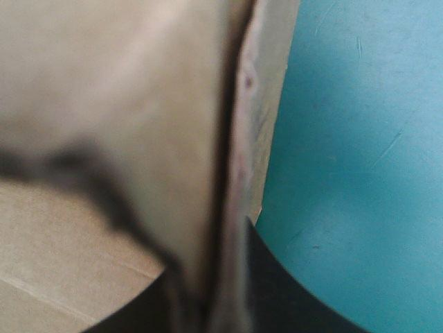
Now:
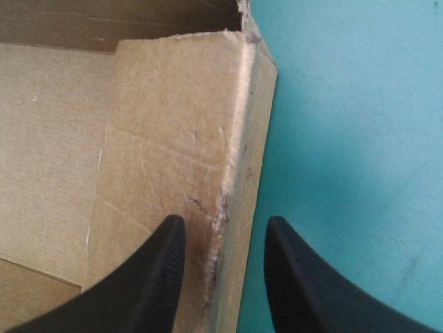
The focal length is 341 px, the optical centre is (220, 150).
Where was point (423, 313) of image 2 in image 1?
out of view
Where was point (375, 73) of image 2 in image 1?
out of view
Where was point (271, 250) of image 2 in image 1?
on the gripper
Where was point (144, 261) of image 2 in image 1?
on the gripper
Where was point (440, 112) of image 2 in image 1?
out of view
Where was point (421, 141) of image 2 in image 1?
out of view
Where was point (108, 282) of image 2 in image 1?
on the gripper
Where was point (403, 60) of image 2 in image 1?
out of view
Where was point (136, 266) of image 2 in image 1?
on the gripper
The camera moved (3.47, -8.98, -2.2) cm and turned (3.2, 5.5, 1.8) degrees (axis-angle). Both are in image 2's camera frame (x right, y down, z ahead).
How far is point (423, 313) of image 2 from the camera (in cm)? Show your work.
Match in image 1: out of view, so can't triangulate
Depth by eye ≈ 18.8 cm
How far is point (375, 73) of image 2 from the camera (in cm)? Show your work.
Match in image 1: out of view, so can't triangulate
Depth by eye ≈ 18.8 cm
